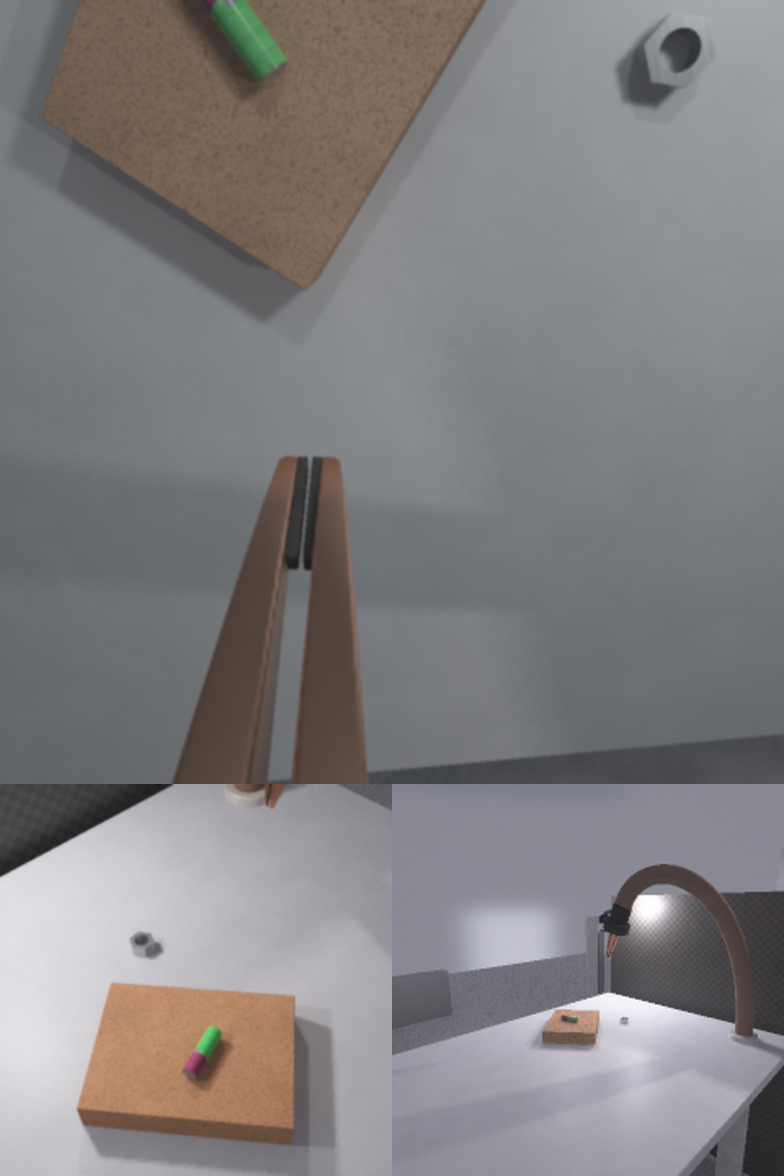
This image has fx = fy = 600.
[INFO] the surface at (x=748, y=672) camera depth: 49.1 centimetres
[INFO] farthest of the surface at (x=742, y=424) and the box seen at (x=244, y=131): the surface at (x=742, y=424)
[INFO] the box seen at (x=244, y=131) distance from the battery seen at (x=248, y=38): 4.7 centimetres
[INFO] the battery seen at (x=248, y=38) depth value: 29.5 centimetres
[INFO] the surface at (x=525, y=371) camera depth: 41.1 centimetres
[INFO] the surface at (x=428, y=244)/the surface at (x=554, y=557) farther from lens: the surface at (x=554, y=557)
